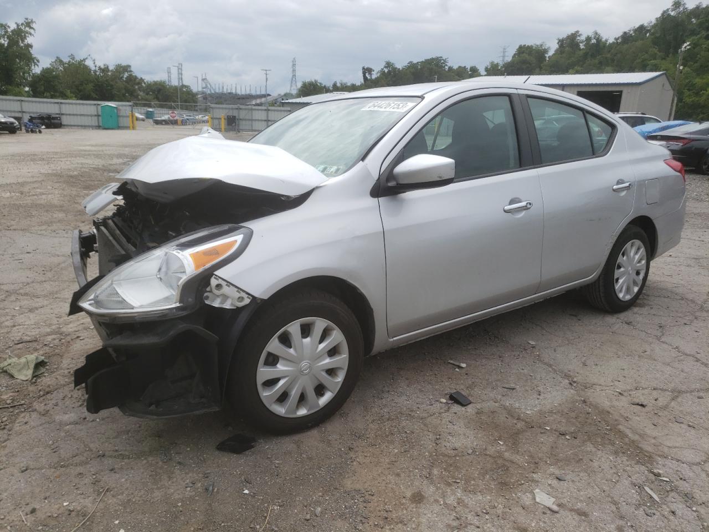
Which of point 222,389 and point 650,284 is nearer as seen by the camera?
point 222,389

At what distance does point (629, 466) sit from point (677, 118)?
63.5 meters

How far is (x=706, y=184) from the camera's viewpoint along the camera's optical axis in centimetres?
1270

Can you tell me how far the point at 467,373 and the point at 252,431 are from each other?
140 cm

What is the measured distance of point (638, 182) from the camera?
13.7ft

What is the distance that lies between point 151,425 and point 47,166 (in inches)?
484

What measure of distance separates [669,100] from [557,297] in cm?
4779

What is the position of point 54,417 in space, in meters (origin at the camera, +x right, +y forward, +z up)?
(-1.55, 2.88, -0.78)

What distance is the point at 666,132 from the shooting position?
1467cm

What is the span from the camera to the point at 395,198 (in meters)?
2.93

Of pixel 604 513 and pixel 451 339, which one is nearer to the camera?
pixel 604 513

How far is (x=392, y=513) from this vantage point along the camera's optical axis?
2.27m

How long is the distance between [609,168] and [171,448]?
3.40m

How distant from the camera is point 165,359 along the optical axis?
2414mm

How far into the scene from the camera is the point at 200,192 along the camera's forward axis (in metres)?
2.76

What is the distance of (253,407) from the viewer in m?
2.57

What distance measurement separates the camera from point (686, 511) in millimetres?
2307

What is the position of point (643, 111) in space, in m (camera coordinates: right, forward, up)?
(20.00, 38.66, 10.70)

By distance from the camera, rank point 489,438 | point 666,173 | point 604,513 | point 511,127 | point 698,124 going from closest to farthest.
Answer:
1. point 604,513
2. point 489,438
3. point 511,127
4. point 666,173
5. point 698,124

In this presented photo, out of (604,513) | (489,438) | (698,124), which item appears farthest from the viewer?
(698,124)

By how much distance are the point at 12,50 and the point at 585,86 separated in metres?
47.8

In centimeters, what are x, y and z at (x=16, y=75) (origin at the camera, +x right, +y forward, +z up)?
(-3051, 5056, 1725)

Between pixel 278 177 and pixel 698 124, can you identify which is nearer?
pixel 278 177
